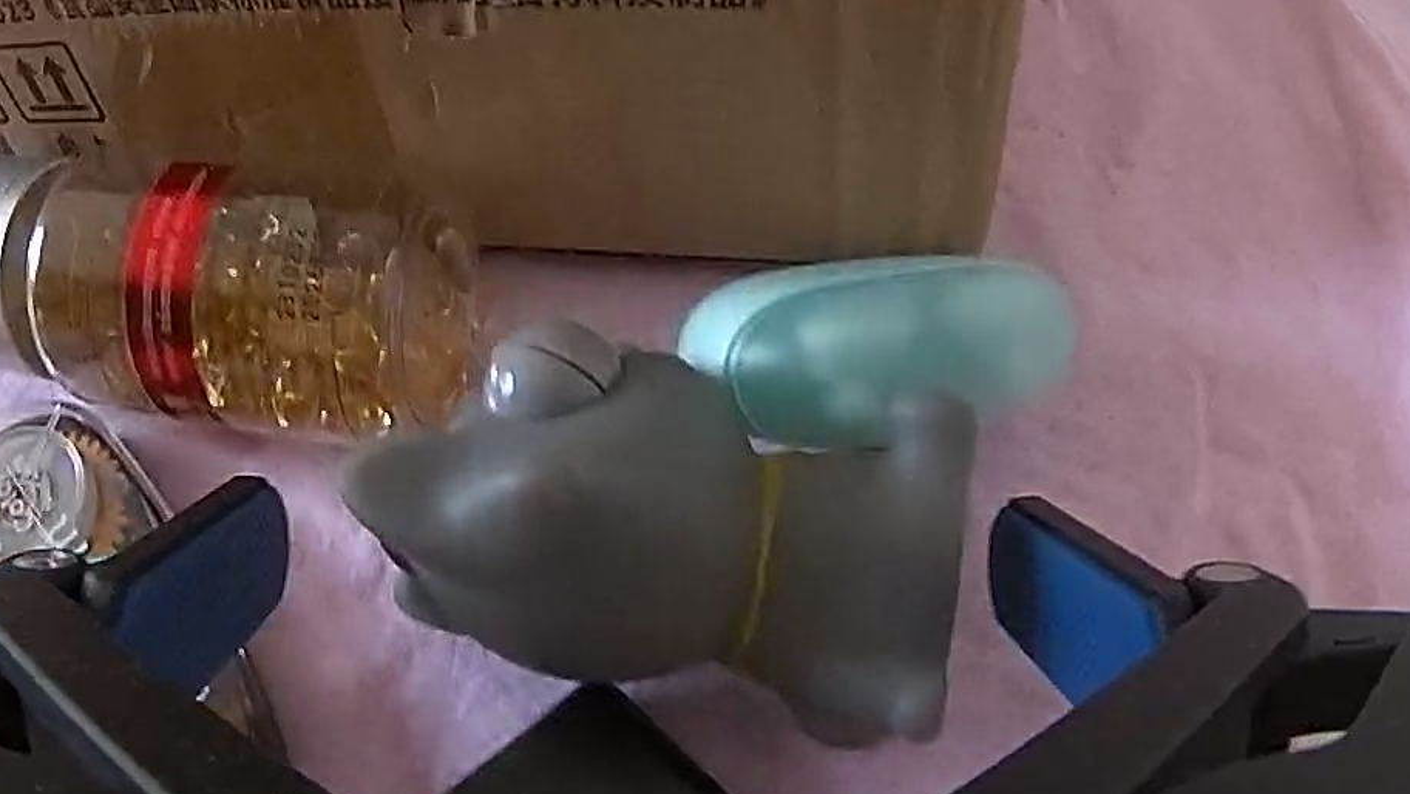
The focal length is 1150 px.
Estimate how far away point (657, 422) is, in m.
0.117
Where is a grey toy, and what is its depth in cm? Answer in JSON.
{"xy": [596, 521], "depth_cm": 11.2}
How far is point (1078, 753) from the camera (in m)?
0.063
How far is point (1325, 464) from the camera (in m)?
0.165
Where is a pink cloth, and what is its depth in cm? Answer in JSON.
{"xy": [1335, 374], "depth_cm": 17.5}
